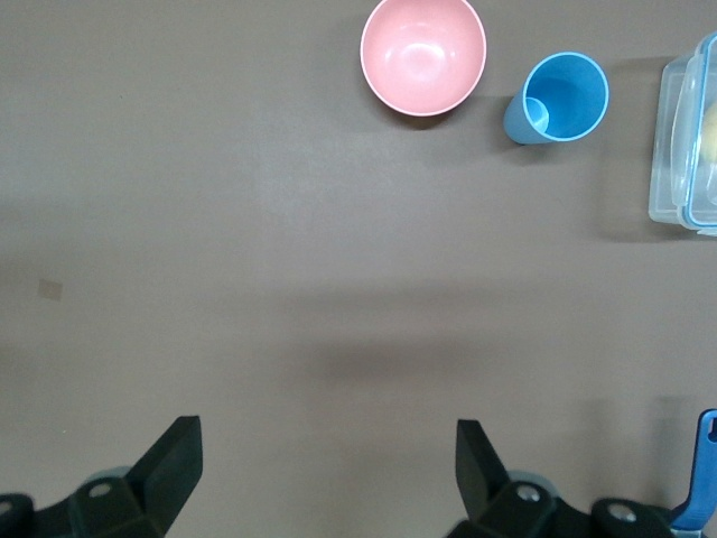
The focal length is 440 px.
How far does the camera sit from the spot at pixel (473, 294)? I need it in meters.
roughly 0.546 meters
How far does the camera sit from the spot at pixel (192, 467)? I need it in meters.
roughly 0.142 meters
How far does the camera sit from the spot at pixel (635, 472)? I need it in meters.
roughly 0.571 meters
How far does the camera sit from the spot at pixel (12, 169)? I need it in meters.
roughly 0.537 meters
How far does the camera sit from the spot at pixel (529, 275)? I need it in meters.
roughly 0.542 meters
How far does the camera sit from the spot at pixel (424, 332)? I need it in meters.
roughly 0.553 meters
